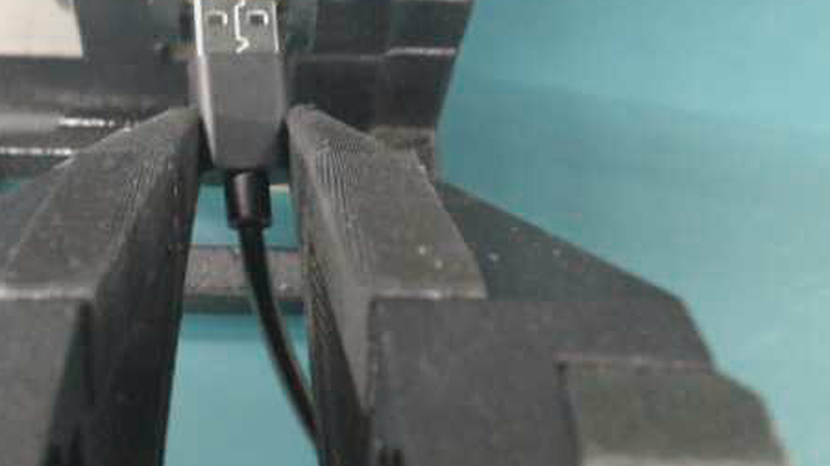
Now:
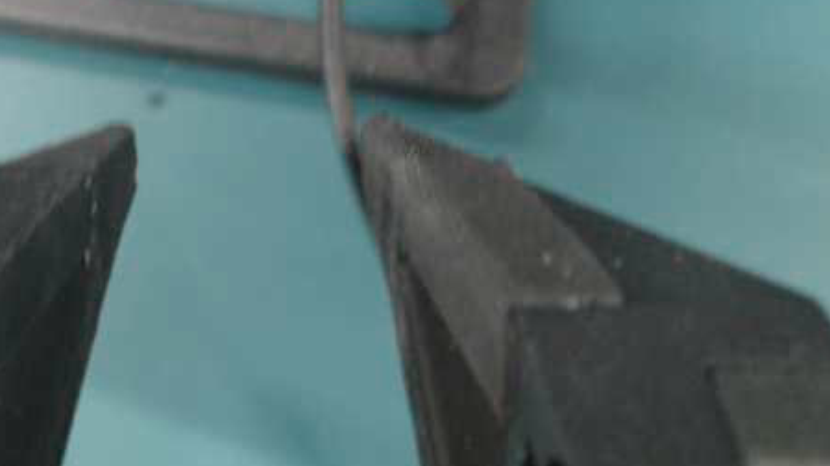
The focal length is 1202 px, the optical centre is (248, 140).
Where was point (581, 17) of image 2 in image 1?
[493, 201]
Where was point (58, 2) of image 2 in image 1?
out of view
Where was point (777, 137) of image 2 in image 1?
[716, 299]
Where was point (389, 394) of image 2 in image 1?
out of view
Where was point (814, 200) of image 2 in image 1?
[768, 360]
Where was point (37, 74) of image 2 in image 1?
out of view
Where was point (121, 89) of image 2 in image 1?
hidden
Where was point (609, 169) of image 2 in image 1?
hidden
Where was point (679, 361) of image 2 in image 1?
on the gripper
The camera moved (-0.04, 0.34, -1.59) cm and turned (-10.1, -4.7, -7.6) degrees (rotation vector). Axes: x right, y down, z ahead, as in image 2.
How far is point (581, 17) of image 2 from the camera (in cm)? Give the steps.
Same point in image 1: (493, 201)
Lens distortion: small
With the camera's turn undone = (493, 201) rotated by (10.1, 4.7, 7.6) degrees = (603, 27)
Disparity in x = 603 − 581 = 22 px
Pixels from centre = 603 − 248 = 355 px
Depth = (focal length × move right − pixels from centre × move ahead) / disparity = (1202 × (-0.04) − 355 × (-1.59)) / 22 = (-48.08 − (-564.45)) / 22 = 516.37 / 22 = 23.5 cm
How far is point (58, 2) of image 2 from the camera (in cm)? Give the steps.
Same point in image 1: out of view, so can't triangulate
Estimated depth ≈ 23.0 cm
